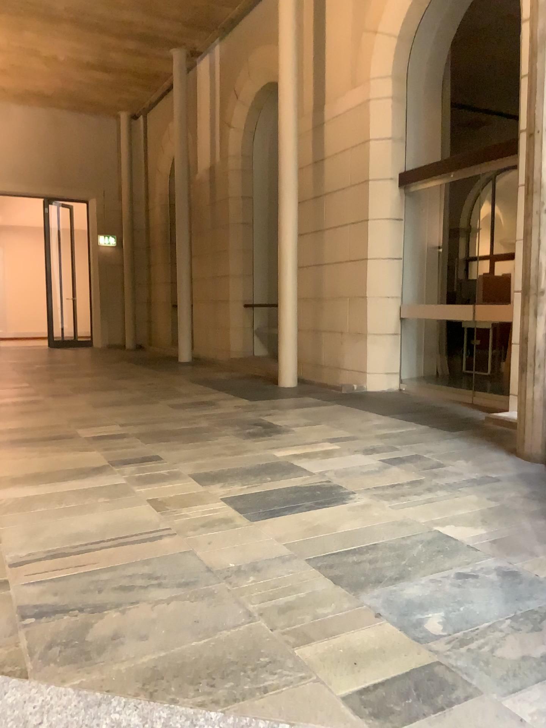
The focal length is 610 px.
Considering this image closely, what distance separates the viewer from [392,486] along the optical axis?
2912 millimetres

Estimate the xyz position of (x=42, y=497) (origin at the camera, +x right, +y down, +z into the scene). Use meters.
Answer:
(-1.03, 0.64, 2.73)

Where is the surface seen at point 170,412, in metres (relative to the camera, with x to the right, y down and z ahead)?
(-0.79, 0.44, 4.77)

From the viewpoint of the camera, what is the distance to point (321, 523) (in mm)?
2438

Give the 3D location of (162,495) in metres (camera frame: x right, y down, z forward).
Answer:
(-0.50, 0.64, 2.79)

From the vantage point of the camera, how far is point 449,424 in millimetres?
4305

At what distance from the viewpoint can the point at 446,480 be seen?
298 centimetres

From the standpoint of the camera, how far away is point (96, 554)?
212 cm

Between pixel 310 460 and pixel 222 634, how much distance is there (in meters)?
1.83

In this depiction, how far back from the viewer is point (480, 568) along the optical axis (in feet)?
6.59

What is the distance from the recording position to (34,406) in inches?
193

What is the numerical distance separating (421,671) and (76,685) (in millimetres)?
806

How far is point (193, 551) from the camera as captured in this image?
2.16 m

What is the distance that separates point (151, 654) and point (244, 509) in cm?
110

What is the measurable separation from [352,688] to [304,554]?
2.49 feet

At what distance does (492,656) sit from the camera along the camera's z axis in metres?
1.50

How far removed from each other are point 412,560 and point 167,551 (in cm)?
85
